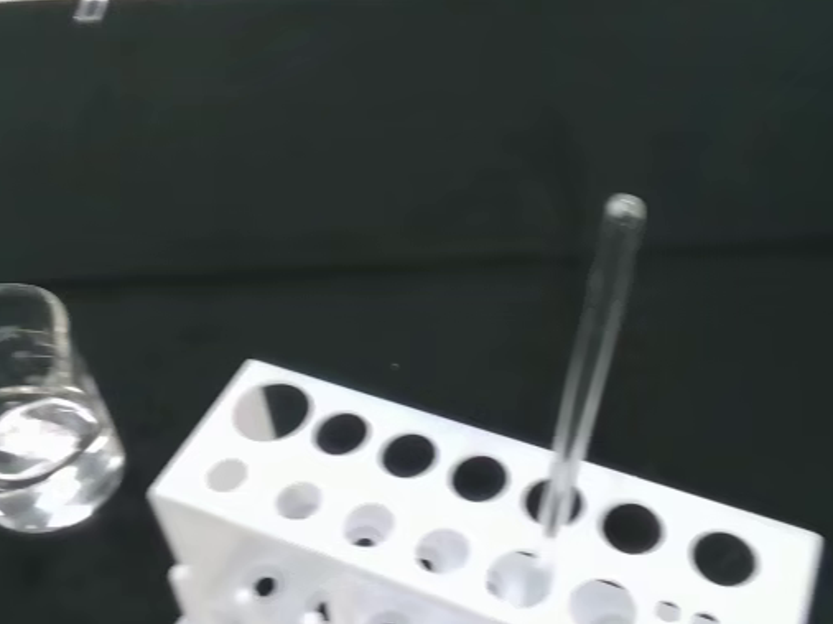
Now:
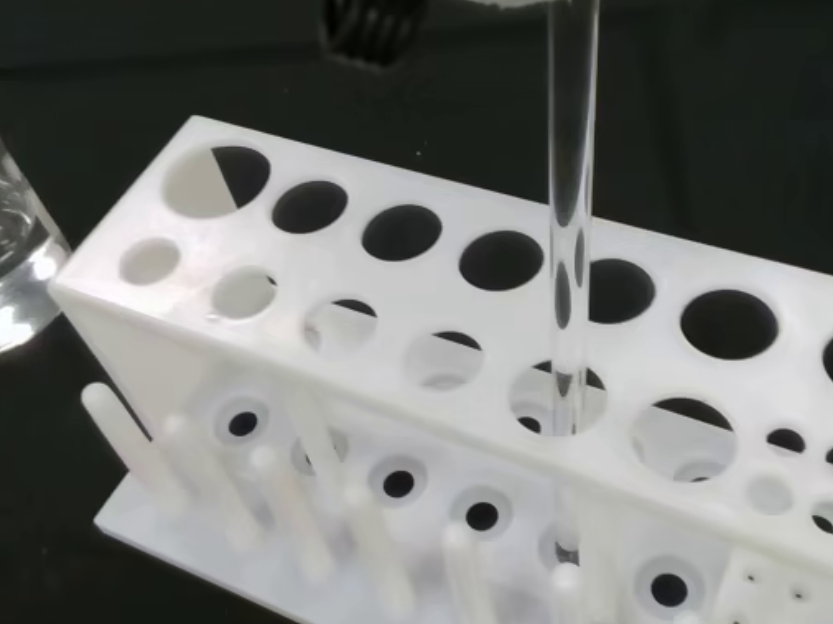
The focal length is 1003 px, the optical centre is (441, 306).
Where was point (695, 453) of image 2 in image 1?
[607, 611]
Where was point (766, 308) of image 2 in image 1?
[654, 517]
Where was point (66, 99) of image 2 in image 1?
[102, 310]
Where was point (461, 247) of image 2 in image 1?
[453, 468]
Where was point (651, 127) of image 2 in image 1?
[569, 351]
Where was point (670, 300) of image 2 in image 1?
[595, 510]
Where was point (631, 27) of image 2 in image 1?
[552, 268]
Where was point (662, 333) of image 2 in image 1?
[589, 533]
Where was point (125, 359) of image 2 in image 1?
[197, 545]
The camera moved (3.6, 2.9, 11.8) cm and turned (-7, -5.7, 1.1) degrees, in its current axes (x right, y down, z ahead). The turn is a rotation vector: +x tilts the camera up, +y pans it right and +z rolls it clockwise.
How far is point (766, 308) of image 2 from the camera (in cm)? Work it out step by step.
Match in image 1: (654, 517)
Lens distortion: small
Without the rotation = (654, 517) rotated by (7, 5.7, -1.1) degrees = (759, 390)
Parallax in y = 390 - 308 = 82 px
Pixels from centre = 390 - 306 = 84 px
Depth = (focal length × move down - pixels from centre × move ahead) / parallax = (1003 × 2.9 - 84 × 11.8) / 82 = (2908.7 - 991.2) / 82 = 1917.5 / 82 = 23.4 cm
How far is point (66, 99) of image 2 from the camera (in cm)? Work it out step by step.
Match in image 1: (102, 310)
Lens distortion: small
Without the rotation = (102, 310) rotated by (7, 5.7, -1.1) degrees = (207, 194)
Parallax in x = 207 - 66 = 141 px
Pixels from centre = 207 - 441 = -234 px
Depth = (focal length × move right - pixels from centre × move ahead) / parallax = (1003 × 3.6 - (-234) × 11.8) / 141 = (3610.8 - (-2761.2)) / 141 = 6372 / 141 = 45.2 cm
